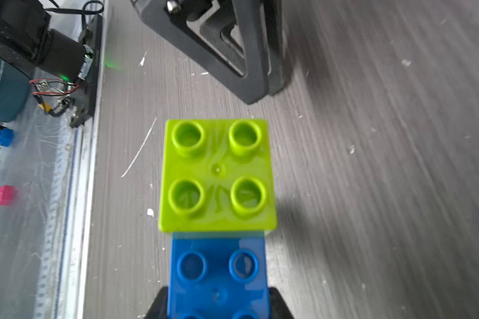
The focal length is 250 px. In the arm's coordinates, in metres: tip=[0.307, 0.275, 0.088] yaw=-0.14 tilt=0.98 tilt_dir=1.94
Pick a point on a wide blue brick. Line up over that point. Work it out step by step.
Wide blue brick: pixel (219, 318)
Where the gripper would land: (300, 282)
Gap right in the image ≈ 0.011 m, ignoring height (the point only appears left of the landing spot because of the viewpoint)
Gap up in the image ≈ -0.001 m
Image right, in the arm's axes = (cos(yaw), sin(yaw)) = (cos(-0.14), sin(-0.14)) = (0.990, -0.140)
Image up, in the arm's axes = (-sin(yaw), cos(yaw)) = (0.140, 0.990)
Move = gap right × image right + gap up × image up = 0.011 × (0.990, -0.140) + (-0.001) × (0.140, 0.990) = (0.011, -0.003) m
Goal = tip + move = (0.307, 0.275) + (0.011, -0.003) = (0.318, 0.272) m
Length of the move = √(0.011² + (-0.003)²) = 0.011 m
Lined up to begin with (within 0.02 m)? 0.011 < 0.02, so yes
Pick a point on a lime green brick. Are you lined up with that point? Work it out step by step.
Lime green brick: pixel (217, 190)
Where the gripper would land: (300, 282)
Gap right in the image ≈ 0.016 m, ignoring height (the point only appears left of the landing spot because of the viewpoint)
Gap up in the image ≈ 0.031 m
Image right, in the arm's axes = (cos(yaw), sin(yaw)) = (cos(-0.14), sin(-0.14)) = (0.990, -0.140)
Image up, in the arm's axes = (-sin(yaw), cos(yaw)) = (0.140, 0.990)
Move = gap right × image right + gap up × image up = 0.016 × (0.990, -0.140) + 0.031 × (0.140, 0.990) = (0.020, 0.028) m
Goal = tip + move = (0.307, 0.275) + (0.020, 0.028) = (0.327, 0.303) m
Length of the move = √(0.020² + 0.028²) = 0.034 m
Lined up (within 0.02 m)? 0.034 ≥ 0.02, so no
